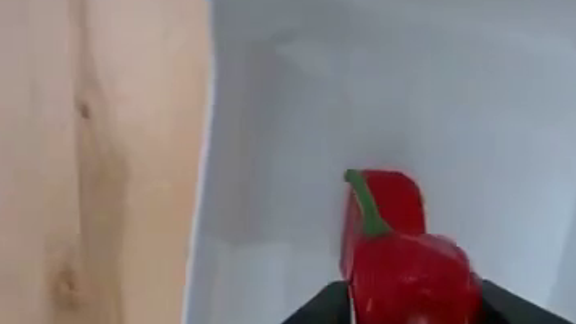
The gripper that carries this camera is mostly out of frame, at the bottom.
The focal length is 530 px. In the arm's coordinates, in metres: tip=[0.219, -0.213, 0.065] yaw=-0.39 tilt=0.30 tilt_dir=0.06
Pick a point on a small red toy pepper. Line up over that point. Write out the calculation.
Small red toy pepper: pixel (412, 278)
Going straight down, the gripper lands at: (406, 311)
Offset right in the picture ≈ -0.006 m
Offset up in the picture ≈ 0.014 m
Picture right, in the arm's axes = (cos(yaw), sin(yaw)) = (cos(-0.39), sin(-0.39)) = (0.925, -0.380)
Picture up, in the arm's axes = (-sin(yaw), cos(yaw)) = (0.380, 0.925)
Move = offset right * picture right + offset up * picture up = -0.006 * (0.925, -0.380) + 0.014 * (0.380, 0.925) = (0.000, 0.015) m
Target = tip + move = (0.219, -0.213) + (0.000, 0.015) = (0.219, -0.198) m
Distance to move = sqrt(0.000^2 + 0.015^2) = 0.015 m
Already lined up (within 0.02 m)? 0.015 < 0.02, so yes
